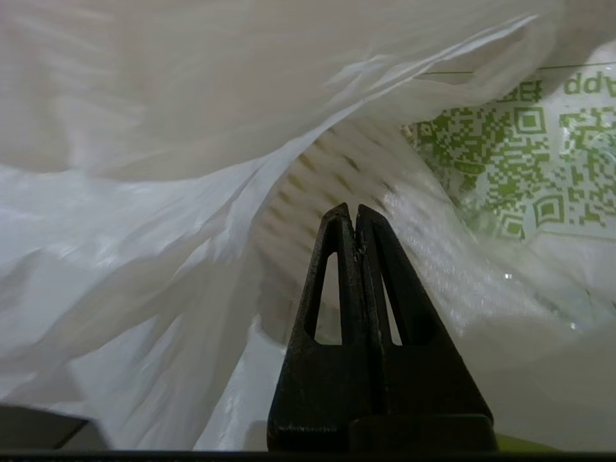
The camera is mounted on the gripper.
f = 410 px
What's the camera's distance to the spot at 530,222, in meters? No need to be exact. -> Approximately 0.18 meters.
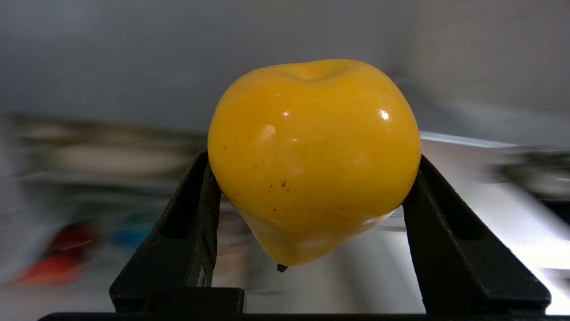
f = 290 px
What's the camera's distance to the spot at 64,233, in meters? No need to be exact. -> Approximately 0.48 meters.
